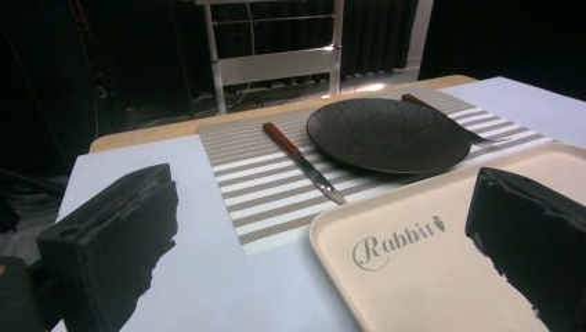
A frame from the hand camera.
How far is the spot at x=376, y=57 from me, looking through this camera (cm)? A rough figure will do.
256 cm
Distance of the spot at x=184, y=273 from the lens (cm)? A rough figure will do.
24 cm
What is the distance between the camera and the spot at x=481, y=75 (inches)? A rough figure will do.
54 in
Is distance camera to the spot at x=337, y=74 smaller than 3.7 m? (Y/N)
Y
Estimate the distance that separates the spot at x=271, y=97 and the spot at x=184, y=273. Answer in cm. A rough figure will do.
207 cm
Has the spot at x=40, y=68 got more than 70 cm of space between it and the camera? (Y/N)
Y
